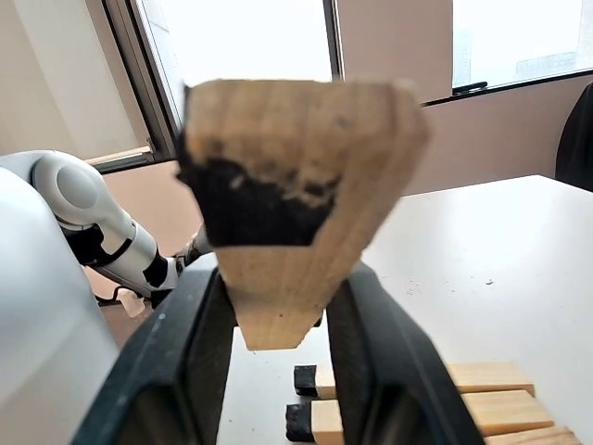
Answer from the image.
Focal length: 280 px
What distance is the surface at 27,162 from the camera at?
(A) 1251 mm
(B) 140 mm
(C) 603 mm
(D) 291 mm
(D)
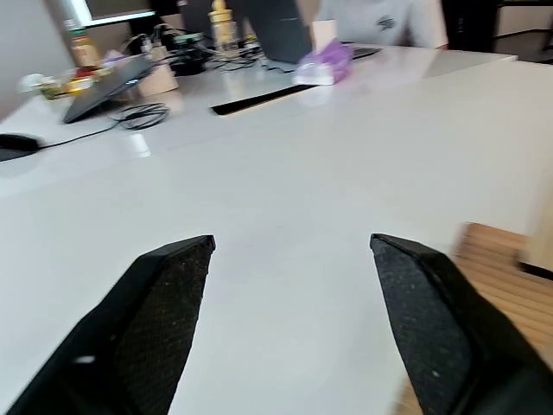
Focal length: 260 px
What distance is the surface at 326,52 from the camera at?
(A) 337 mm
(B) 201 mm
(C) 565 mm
(C)
